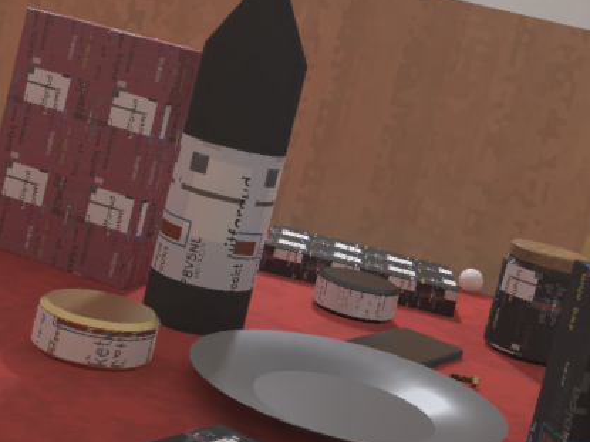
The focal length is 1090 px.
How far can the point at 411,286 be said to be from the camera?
119.7cm

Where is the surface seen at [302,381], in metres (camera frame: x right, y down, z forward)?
(0.006, 0.121, 0.834)

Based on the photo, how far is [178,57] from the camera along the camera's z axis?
95.8 centimetres

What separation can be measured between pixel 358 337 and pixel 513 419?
6.72 inches

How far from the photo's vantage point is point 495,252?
1.458 meters

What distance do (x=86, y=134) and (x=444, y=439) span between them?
436 millimetres

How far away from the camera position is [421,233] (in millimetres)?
1490

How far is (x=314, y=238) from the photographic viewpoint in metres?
1.315

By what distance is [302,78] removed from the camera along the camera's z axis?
0.901 meters

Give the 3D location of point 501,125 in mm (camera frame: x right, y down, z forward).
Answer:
(276, -127, 1443)

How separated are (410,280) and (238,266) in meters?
0.340

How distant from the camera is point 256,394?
781mm

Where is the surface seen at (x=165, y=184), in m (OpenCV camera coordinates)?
(-0.117, -0.034, 1.007)

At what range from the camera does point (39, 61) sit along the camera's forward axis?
1.005m

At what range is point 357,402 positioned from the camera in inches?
32.03
